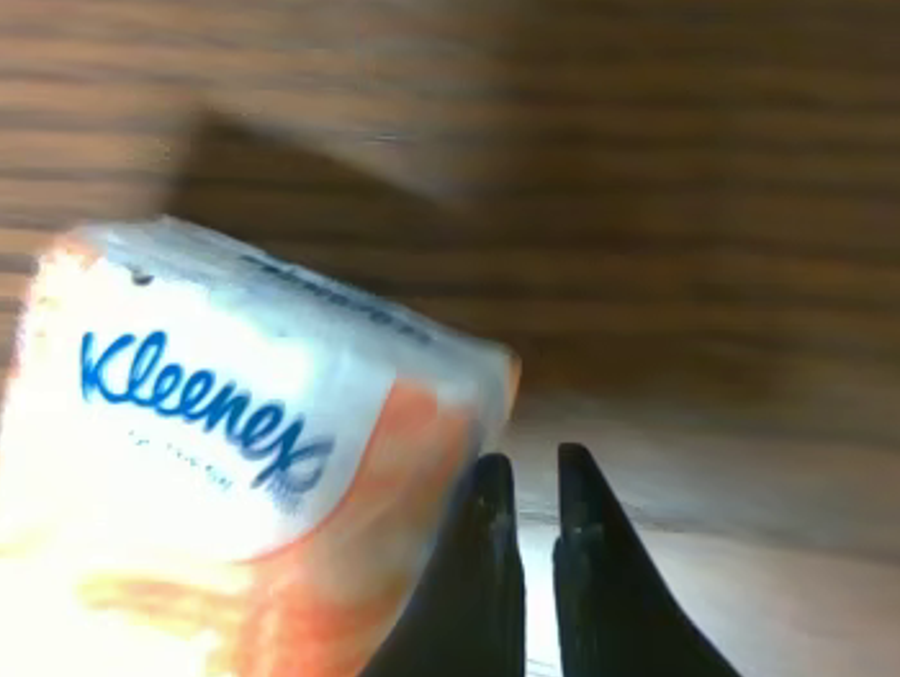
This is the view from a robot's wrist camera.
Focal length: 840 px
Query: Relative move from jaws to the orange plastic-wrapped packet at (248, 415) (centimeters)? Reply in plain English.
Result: Measured from the fingertips in the gripper frame, the orange plastic-wrapped packet at (248, 415) lies 2.6 cm to the left, 1.9 cm up and 0.4 cm back.
